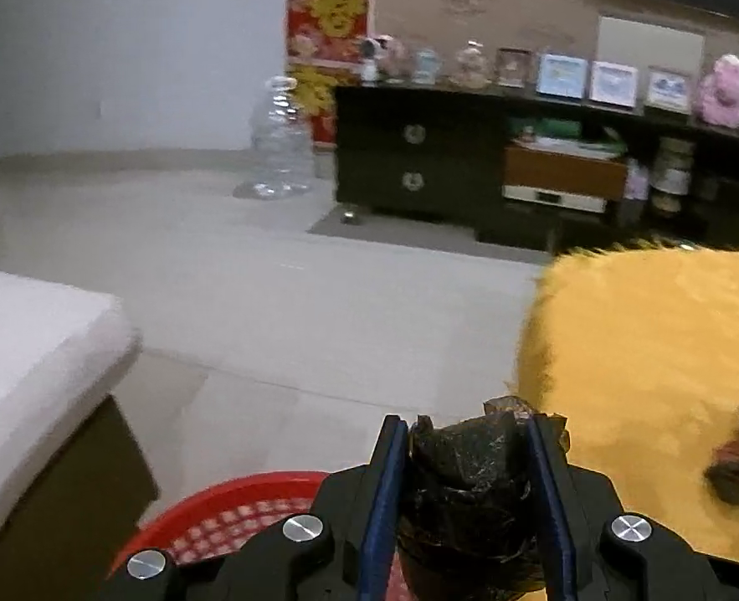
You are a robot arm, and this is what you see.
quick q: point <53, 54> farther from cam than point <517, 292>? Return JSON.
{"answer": true}
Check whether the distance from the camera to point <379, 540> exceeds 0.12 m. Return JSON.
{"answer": false}
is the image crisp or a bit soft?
A bit soft and blurry
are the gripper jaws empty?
No, they're holding something
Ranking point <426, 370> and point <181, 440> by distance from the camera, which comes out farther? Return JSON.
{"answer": "point <426, 370>"}
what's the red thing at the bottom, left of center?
It's a red plastic basket with holes in its side.
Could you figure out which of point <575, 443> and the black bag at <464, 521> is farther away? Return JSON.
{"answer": "point <575, 443>"}
